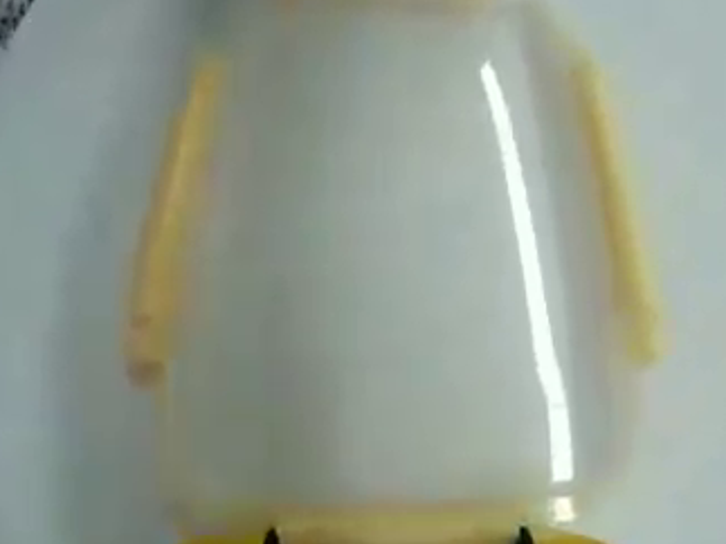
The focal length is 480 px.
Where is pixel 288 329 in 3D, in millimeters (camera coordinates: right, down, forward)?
(-21, 16, 135)

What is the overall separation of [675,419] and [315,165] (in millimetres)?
141

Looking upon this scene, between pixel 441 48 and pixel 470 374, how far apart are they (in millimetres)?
126

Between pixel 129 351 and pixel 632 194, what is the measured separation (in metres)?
0.175

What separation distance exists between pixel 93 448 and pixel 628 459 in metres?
0.165

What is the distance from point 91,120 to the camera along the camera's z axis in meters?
0.175

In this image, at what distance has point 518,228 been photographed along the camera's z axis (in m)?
0.141

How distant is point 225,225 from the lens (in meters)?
0.149

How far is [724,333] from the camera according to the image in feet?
0.409

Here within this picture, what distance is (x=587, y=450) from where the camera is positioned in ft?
0.382

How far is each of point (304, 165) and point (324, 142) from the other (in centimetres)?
1.1

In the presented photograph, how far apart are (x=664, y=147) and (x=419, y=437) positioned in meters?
0.140

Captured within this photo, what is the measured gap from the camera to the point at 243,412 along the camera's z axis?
0.127 meters

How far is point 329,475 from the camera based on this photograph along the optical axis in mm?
120

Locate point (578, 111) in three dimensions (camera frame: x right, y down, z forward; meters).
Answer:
(0.079, -0.062, 0.158)

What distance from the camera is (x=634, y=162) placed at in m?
0.149

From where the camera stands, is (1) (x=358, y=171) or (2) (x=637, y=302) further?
(1) (x=358, y=171)

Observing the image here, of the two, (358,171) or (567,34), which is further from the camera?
(567,34)

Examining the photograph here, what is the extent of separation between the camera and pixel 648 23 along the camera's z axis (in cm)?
17.9

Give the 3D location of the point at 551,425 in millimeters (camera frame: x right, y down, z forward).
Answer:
(53, 42, 120)
